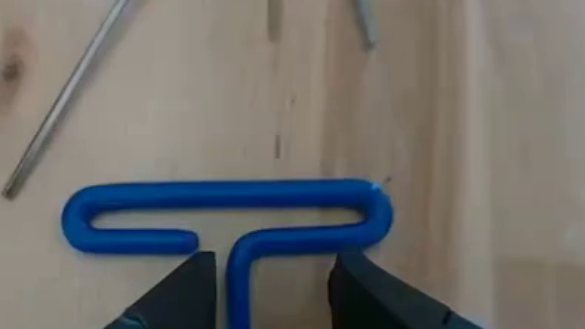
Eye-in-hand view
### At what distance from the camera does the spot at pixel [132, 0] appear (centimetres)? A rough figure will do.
13 centimetres

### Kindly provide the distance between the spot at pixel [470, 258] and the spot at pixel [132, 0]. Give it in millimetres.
112 millimetres

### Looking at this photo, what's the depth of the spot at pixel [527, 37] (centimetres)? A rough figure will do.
15 centimetres

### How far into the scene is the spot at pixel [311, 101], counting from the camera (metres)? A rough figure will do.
0.13 metres

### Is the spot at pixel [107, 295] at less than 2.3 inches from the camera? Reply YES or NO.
NO

